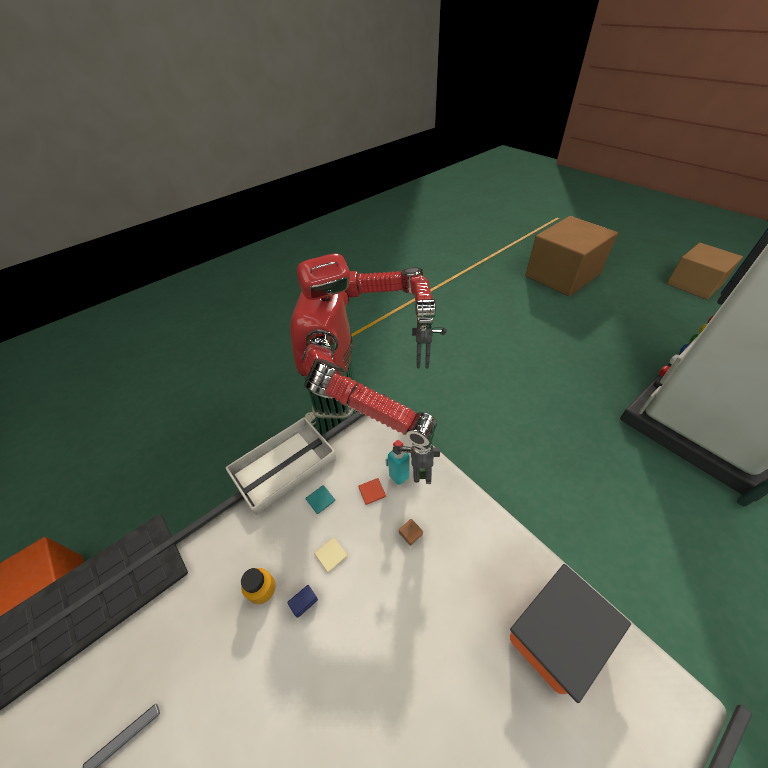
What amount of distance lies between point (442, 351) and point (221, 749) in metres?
2.56

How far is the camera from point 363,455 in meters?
1.47

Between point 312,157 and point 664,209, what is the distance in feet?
15.93

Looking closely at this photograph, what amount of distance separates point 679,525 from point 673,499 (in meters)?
0.15

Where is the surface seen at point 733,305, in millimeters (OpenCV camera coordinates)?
(1604, -360, 1741)

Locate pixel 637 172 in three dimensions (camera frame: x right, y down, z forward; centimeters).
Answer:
(325.7, -271.8, 487.7)

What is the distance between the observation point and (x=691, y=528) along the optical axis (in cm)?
203.9

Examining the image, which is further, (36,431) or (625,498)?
(36,431)

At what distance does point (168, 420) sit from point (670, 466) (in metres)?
3.30

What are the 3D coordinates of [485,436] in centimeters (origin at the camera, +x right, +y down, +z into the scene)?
(66.6, 34.5, 249.1)

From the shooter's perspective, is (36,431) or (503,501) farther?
(36,431)

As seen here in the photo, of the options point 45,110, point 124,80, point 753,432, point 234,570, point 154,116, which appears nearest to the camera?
point 234,570

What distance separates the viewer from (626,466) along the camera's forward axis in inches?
90.53

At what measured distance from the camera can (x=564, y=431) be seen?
8.159 ft

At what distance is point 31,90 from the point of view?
12.175 feet

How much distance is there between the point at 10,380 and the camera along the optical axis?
306.3 cm

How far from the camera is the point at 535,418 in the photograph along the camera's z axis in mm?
2567

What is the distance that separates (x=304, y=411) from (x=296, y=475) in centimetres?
133.0

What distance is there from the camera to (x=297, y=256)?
13.636ft

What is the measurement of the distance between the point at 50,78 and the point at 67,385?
3.22 metres

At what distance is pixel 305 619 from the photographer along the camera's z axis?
3.642 ft

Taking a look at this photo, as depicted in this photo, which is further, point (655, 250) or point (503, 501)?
point (655, 250)

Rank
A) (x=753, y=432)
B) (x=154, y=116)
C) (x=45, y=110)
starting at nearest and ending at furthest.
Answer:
(x=753, y=432) → (x=45, y=110) → (x=154, y=116)
